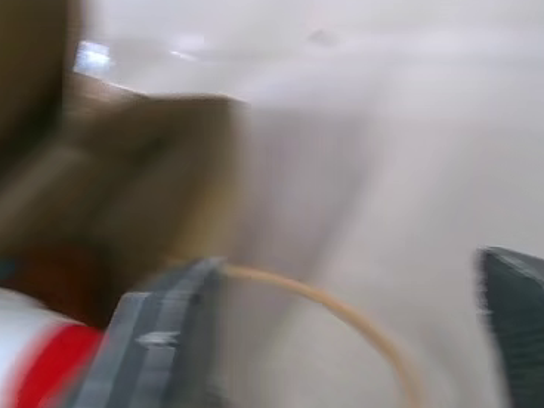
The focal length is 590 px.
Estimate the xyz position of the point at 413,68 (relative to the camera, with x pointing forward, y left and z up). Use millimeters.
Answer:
(265, -65, 62)

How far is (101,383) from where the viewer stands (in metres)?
0.07

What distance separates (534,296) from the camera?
8.1 centimetres

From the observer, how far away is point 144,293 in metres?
0.08

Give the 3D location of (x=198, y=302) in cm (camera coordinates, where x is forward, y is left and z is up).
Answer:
(7.9, 1.0, -1.3)

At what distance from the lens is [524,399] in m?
0.08

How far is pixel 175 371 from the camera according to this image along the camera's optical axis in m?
0.07

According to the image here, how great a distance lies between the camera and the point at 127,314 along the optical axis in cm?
7.7

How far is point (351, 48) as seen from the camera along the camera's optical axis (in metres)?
0.30

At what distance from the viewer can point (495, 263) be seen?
0.321ft

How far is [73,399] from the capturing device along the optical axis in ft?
0.21
